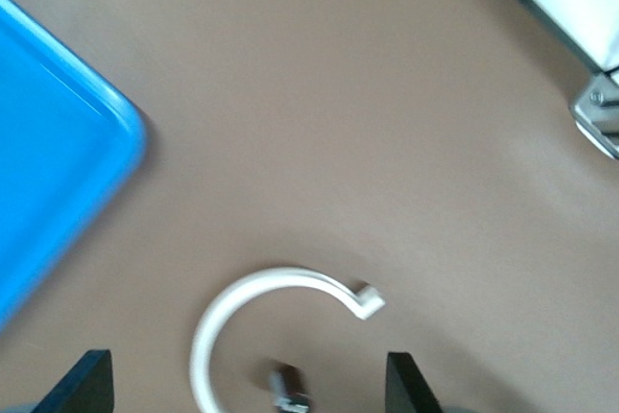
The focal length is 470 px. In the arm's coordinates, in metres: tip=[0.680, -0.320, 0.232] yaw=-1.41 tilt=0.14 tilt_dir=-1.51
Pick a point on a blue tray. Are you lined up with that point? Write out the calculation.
Blue tray: pixel (14, 142)
Going straight down, the gripper lands at: (229, 247)
Gap right in the picture ≈ -0.166 m
Gap up in the picture ≈ 0.092 m
Picture right, in the arm's axes = (cos(yaw), sin(yaw)) = (cos(-1.41), sin(-1.41)) = (0.160, -0.987)
Picture up, in the arm's axes = (-sin(yaw), cos(yaw)) = (0.987, 0.160)
Move = gap right * picture right + gap up * picture up = -0.166 * (0.160, -0.987) + 0.092 * (0.987, 0.160) = (0.064, 0.179) m
Target = tip + move = (0.680, -0.320) + (0.064, 0.179) = (0.744, -0.141) m
Length of the move = sqrt(0.064^2 + 0.179^2) = 0.190 m
Lined up (within 0.02 m)? 0.190 >= 0.02, so no
